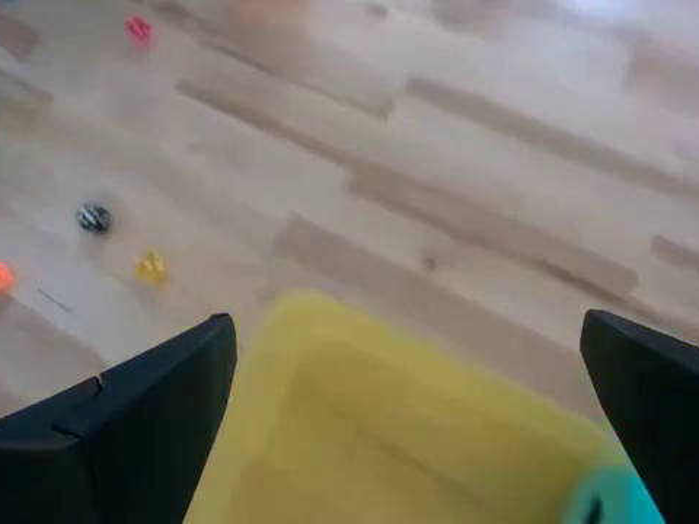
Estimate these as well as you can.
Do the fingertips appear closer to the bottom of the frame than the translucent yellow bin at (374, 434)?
no
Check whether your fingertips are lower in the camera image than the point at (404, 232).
yes
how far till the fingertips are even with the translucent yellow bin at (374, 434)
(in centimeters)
11.5 cm
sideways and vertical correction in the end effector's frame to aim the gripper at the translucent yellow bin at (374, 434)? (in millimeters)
left: 13 mm, then down: 126 mm
